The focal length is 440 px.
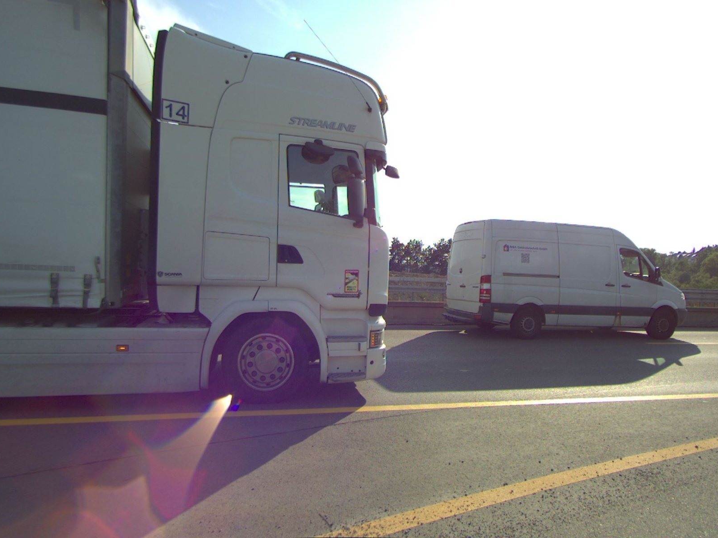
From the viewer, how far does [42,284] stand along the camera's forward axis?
405cm

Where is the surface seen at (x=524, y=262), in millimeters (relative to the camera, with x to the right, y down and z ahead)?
(3687, -143, 9894)

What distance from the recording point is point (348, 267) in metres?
4.91

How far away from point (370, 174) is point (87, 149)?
2833 mm

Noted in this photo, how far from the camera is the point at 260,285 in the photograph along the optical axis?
471 centimetres

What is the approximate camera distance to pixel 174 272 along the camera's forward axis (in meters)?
4.42

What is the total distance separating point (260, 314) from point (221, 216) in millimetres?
1134

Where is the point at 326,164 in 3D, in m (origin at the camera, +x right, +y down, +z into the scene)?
(-0.33, -1.02, 4.52)

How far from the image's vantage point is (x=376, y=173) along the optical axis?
496 cm

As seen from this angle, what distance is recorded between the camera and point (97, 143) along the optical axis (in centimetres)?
456

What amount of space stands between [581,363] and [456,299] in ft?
9.76

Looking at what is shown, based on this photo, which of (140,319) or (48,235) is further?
(140,319)

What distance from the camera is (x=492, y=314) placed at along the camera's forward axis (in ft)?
32.2

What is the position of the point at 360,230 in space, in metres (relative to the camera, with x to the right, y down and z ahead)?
(0.02, -0.42, 4.96)

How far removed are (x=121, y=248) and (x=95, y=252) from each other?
768mm

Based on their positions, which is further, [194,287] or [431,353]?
[431,353]

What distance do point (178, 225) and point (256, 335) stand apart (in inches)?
52.3

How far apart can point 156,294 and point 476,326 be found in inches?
343

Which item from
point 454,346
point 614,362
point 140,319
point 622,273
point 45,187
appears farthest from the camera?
point 622,273

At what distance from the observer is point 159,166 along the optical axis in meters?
4.36

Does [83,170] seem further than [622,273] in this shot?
No

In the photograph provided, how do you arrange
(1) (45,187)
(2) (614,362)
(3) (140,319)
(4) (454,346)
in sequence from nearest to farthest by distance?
(1) (45,187), (3) (140,319), (2) (614,362), (4) (454,346)

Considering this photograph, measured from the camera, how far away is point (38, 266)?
4.07 metres
